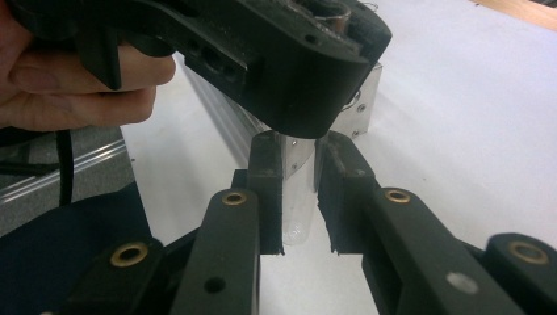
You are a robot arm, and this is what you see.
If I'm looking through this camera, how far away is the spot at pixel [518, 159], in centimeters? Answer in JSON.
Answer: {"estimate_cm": 23.5}
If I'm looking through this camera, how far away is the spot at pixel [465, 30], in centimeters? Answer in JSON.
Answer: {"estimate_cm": 36.0}
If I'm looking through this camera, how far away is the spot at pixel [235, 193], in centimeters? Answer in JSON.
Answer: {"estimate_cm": 7.6}
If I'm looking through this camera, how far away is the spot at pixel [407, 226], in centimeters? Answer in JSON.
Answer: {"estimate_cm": 6.3}
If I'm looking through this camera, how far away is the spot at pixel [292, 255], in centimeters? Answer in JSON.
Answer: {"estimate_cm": 20.5}
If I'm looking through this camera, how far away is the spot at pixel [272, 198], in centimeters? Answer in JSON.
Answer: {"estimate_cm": 7.9}
